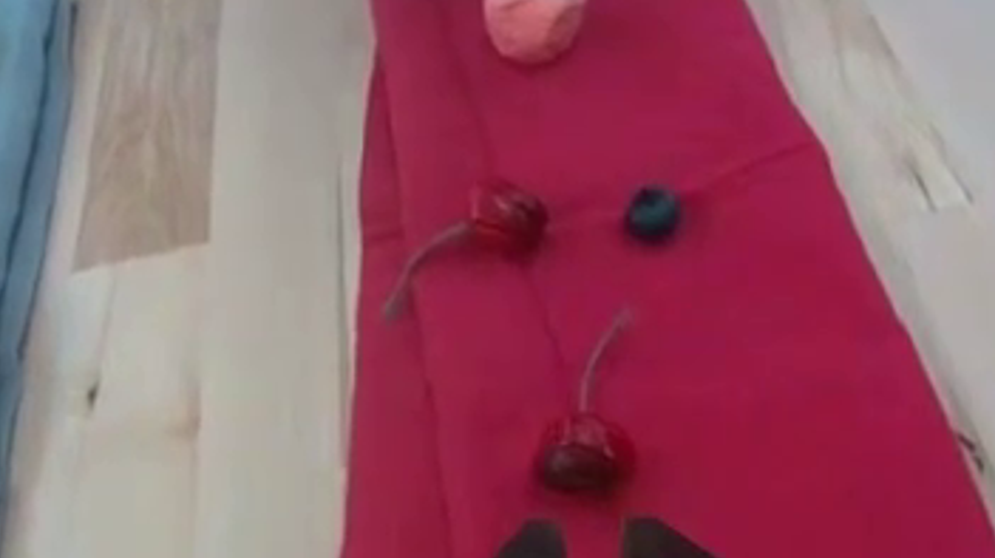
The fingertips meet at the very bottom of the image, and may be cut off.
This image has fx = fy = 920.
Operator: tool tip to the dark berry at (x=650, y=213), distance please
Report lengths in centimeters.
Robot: ~15.7 cm
